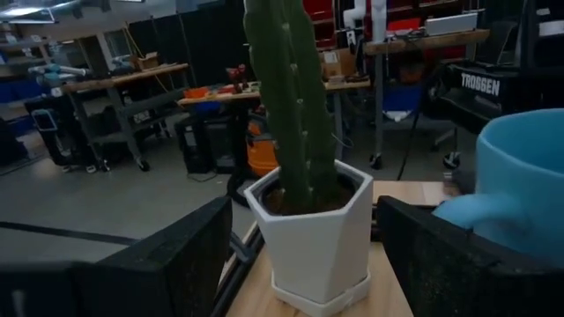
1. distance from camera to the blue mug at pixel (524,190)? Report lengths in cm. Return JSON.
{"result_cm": 9.6}
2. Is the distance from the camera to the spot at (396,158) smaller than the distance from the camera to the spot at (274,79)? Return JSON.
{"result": false}
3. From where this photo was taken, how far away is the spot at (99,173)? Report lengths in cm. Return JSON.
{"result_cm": 334.9}
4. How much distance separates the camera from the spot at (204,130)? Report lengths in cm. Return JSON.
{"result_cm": 279.4}
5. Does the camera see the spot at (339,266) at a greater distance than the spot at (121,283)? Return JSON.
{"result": true}
